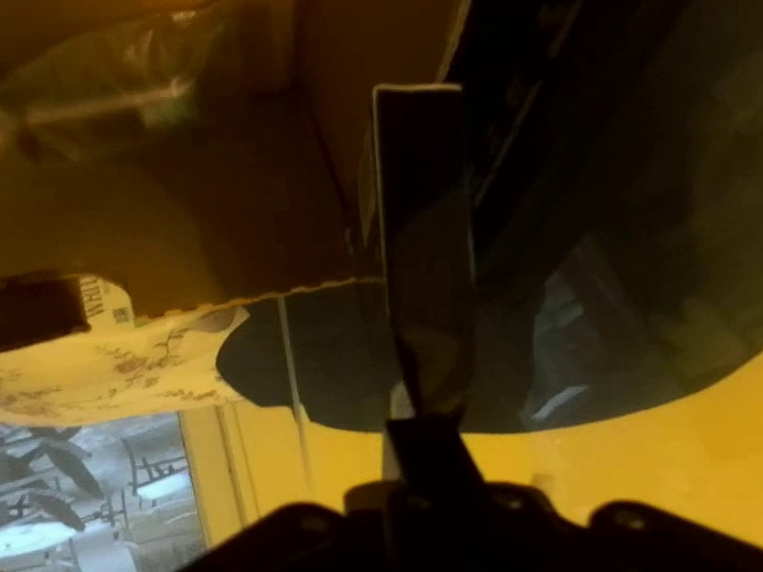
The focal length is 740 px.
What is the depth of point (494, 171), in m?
0.226
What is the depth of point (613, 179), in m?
0.226
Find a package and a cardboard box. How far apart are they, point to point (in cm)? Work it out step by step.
Package: at (425, 243), depth ≈ 16.5 cm
Cardboard box: at (239, 213), depth ≈ 30.9 cm
Offset across the image ≈ 6.4 cm
Depth offset = 30.9 − 16.5 = 14.4 cm
Straight-line distance = √(offset across the image² + depth offset²) = √(6.4² + 14.4²) = 15.8 cm
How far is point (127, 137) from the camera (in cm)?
31.0
